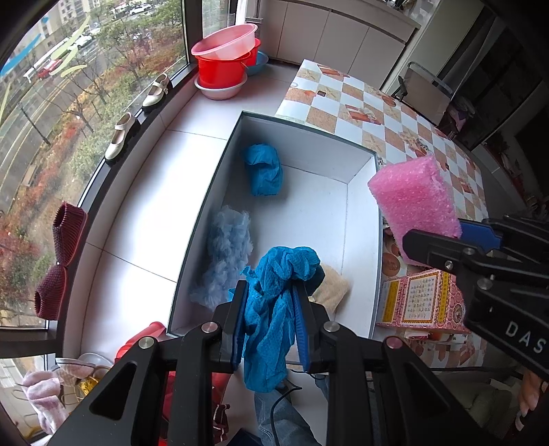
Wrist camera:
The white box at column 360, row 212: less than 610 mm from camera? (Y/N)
Y.
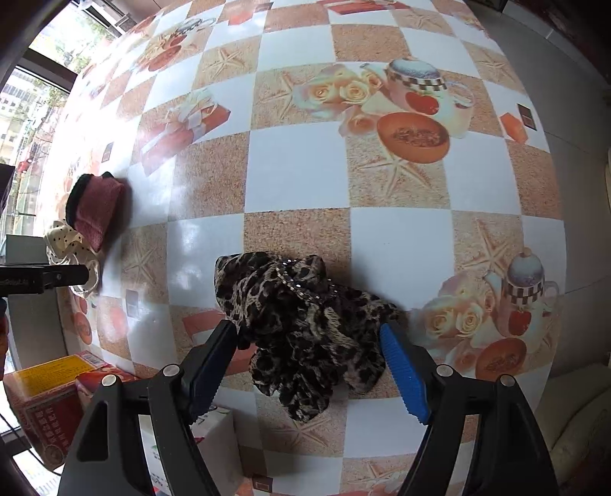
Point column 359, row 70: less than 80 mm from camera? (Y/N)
N.
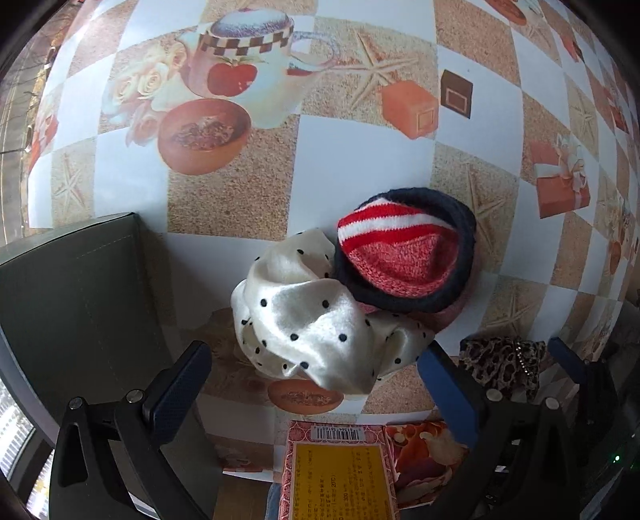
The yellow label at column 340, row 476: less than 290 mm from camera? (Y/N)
Y.
